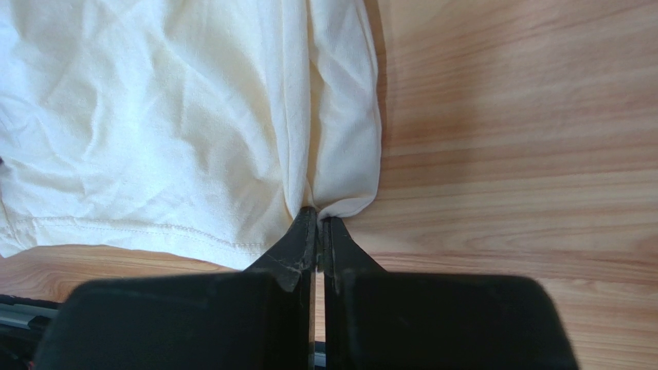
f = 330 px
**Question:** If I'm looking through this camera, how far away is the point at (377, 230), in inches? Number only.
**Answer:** 5.8

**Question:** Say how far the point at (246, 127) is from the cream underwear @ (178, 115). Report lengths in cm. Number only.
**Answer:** 3.5

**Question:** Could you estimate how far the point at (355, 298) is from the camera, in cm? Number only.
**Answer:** 3.4

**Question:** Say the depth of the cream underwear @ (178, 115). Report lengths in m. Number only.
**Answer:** 0.150

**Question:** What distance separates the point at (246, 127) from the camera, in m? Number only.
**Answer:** 0.142

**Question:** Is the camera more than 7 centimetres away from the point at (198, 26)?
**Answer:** yep

